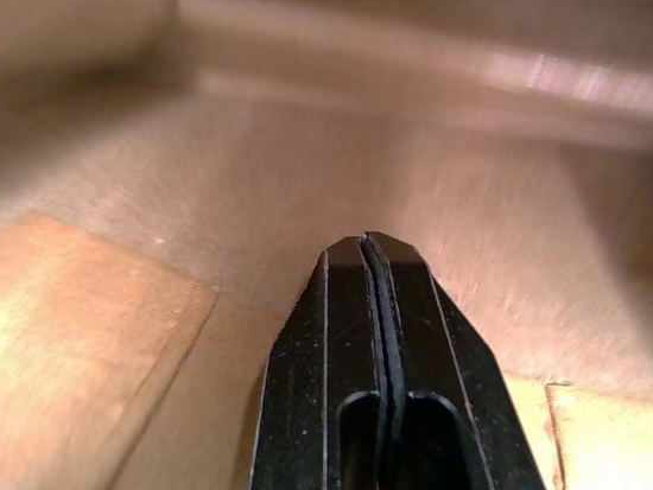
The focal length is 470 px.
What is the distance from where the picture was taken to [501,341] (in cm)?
9.3

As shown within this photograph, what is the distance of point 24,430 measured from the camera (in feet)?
0.233

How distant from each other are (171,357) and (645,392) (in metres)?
0.089

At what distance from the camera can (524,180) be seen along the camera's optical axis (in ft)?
0.432

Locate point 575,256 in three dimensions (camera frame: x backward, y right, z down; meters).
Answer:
(-0.112, 0.060, 0.003)

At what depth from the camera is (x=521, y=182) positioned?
0.131 m

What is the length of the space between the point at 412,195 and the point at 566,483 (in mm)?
74

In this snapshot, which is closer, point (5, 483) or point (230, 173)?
point (5, 483)

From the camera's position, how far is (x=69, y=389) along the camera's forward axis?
0.078m

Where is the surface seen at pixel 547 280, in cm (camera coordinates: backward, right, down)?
(-10.6, 5.0, 0.8)

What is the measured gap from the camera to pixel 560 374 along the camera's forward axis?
8.8 centimetres

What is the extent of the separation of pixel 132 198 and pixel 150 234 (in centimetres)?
1.3

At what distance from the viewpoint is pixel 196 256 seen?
4.07 inches

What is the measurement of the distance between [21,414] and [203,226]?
53mm

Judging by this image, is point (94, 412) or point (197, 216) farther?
point (197, 216)

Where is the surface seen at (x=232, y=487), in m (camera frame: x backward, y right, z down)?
(-0.073, -0.015, 0.038)

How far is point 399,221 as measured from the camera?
4.60 inches

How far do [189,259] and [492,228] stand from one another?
0.242ft

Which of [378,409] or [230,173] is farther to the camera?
[230,173]

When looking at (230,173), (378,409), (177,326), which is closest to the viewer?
(378,409)

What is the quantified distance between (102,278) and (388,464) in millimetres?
68

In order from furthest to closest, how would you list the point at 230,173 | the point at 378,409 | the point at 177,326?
the point at 230,173, the point at 177,326, the point at 378,409

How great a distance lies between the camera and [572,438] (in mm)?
79
